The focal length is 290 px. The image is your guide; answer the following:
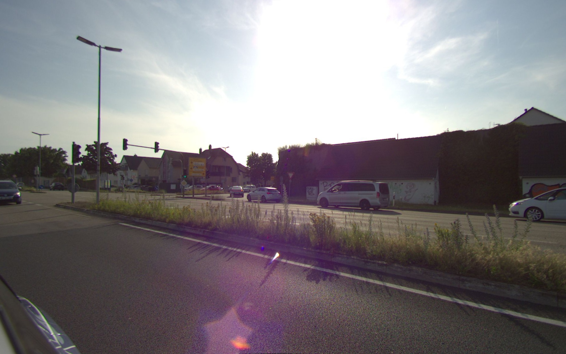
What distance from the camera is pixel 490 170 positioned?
24882 mm

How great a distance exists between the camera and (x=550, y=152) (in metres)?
21.6

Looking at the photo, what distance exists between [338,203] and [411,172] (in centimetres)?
1069

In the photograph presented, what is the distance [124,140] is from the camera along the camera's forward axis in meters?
30.4

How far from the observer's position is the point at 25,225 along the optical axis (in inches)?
409

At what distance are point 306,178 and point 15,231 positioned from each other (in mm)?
30316

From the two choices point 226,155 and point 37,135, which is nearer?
point 37,135

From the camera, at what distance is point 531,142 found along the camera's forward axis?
22814mm

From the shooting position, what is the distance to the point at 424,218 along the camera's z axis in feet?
46.5

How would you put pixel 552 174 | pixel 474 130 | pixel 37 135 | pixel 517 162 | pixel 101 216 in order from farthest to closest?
1. pixel 37 135
2. pixel 474 130
3. pixel 517 162
4. pixel 552 174
5. pixel 101 216

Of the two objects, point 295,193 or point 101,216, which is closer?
point 101,216

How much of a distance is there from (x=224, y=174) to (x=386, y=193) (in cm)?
5539

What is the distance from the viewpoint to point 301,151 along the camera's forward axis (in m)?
38.8

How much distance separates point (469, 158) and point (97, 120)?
93.1 feet

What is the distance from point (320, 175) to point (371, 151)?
6.06 metres

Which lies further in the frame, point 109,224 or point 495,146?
point 495,146

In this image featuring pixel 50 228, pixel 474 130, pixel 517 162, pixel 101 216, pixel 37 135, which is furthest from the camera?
pixel 37 135

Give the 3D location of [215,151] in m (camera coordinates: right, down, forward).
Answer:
(-16.09, -6.05, 75.18)

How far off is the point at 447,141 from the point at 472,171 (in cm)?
343

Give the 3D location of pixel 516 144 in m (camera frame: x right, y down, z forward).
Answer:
(19.13, -2.42, 23.68)

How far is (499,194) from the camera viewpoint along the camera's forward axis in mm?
24335

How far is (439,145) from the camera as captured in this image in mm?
27354

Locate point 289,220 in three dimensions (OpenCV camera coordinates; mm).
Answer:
(420, 1699, 11581)
